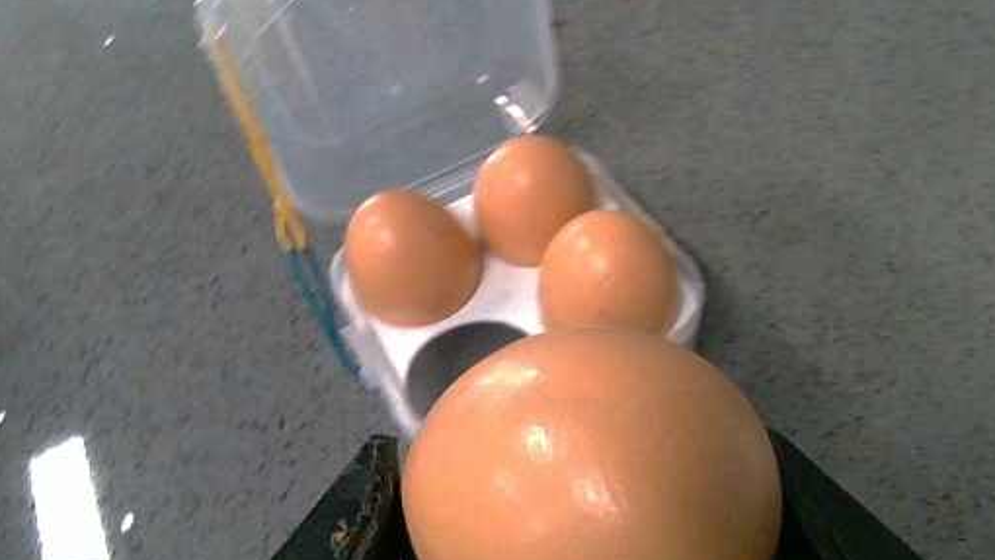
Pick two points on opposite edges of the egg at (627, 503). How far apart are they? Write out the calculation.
Real size ≈ 4.0 cm
Endpoints: (410, 540), (778, 479)
Size in pixels = sqrt((778 - 410)^2 + (540 - 479)^2) = 373 px
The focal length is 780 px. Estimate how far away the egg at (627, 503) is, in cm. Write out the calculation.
Distance from the camera = focal length * real size / size in pixels = 780 * 4.0 / 373 = 8.4 cm
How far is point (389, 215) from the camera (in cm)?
24.1
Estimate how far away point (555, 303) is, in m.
0.226
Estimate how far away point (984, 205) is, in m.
0.280
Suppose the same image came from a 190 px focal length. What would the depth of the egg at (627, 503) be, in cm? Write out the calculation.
Distance from the camera = focal length * real size / size in pixels = 190 * 4.0 / 373 = 2.0 cm
